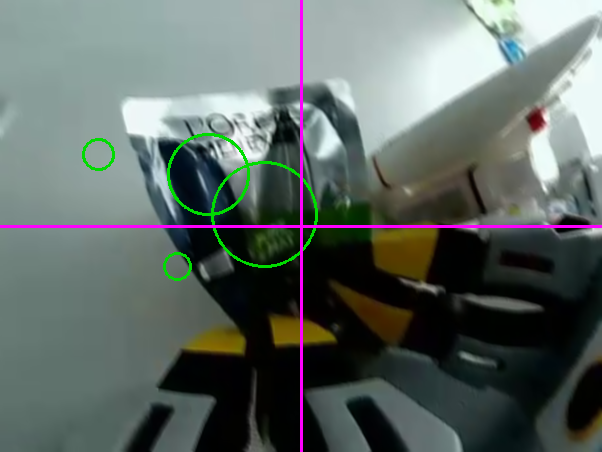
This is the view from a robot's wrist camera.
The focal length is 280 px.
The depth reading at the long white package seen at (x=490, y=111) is 91 millimeters.
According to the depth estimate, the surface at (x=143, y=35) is 148 millimeters from the camera.
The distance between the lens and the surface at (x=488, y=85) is 87 millimeters.
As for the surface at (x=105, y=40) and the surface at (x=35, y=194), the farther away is the surface at (x=105, y=40).
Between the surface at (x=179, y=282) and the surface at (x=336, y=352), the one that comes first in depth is the surface at (x=336, y=352).
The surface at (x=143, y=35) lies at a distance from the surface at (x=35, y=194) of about 140 millimeters.
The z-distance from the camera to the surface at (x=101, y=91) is 131 millimeters.
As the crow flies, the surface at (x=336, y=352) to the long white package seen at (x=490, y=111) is 108 millimeters.
